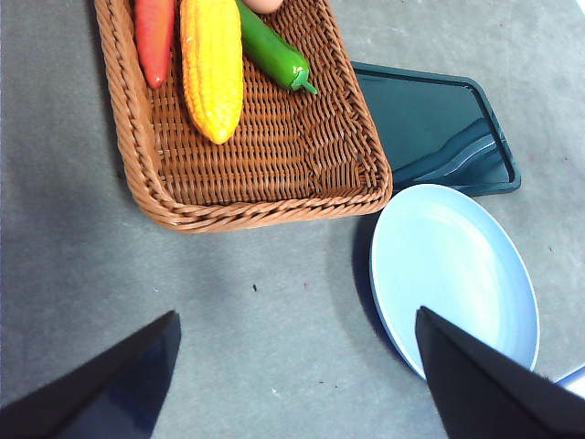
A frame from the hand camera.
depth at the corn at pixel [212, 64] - 30 cm
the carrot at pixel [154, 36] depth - 31 cm
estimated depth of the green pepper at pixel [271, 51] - 36 cm
